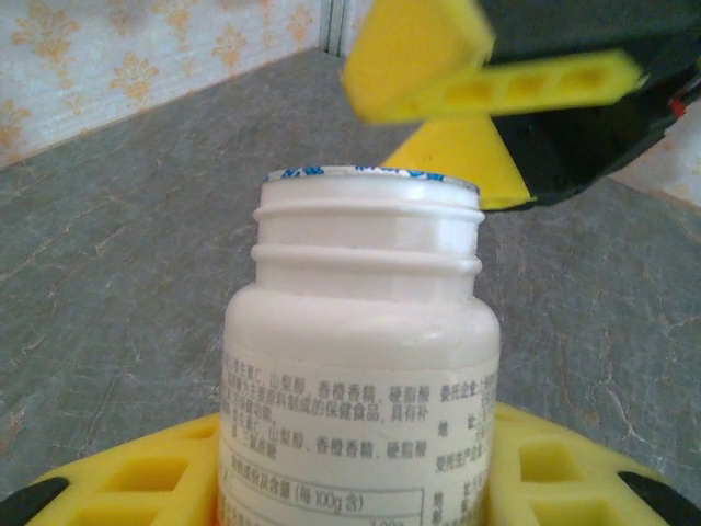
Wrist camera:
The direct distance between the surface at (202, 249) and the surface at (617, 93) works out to 12.8 inches.
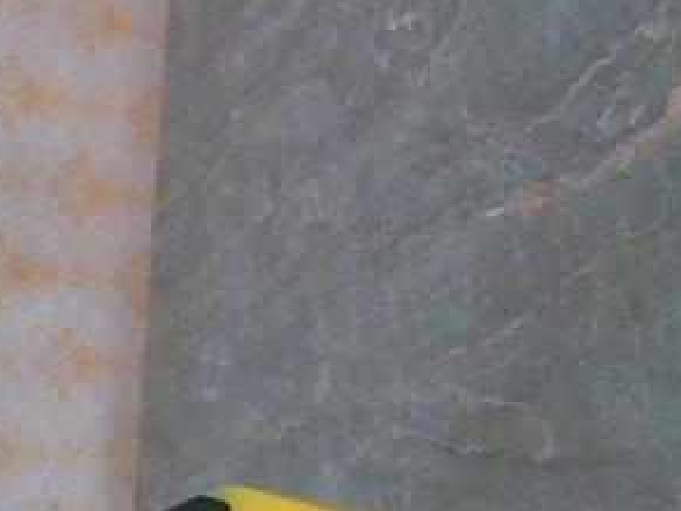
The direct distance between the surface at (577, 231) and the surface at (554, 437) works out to 3.2 inches.
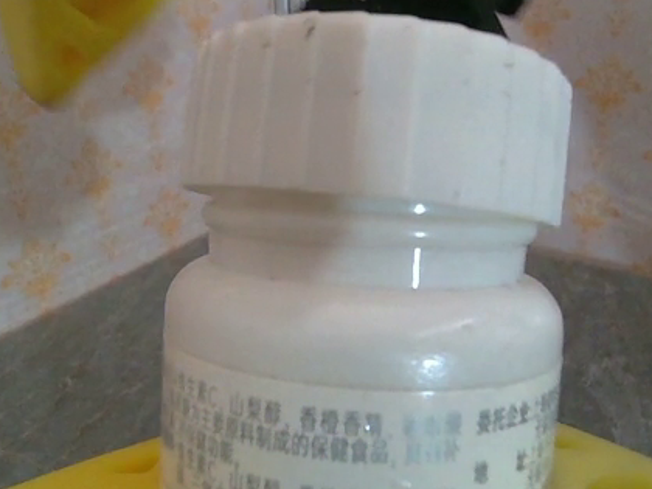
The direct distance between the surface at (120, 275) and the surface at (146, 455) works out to 20.0 inches.
